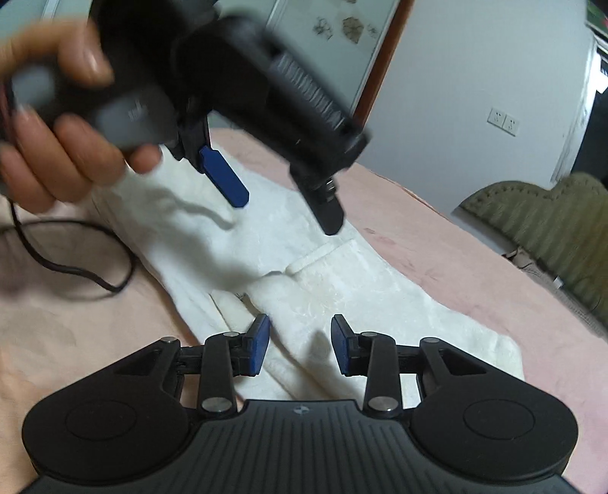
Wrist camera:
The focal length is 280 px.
less depth (pixel 532,256 vs pixel 224,347)	pixel 224,347
pixel 390,87 depth estimate	52.0 inches
farther object (pixel 396,86 | pixel 511,428)	pixel 396,86
estimated 3D distance, pixel 396,86 to pixel 390,87	1.3 inches
further back: pixel 424,182 or pixel 508,211	pixel 424,182
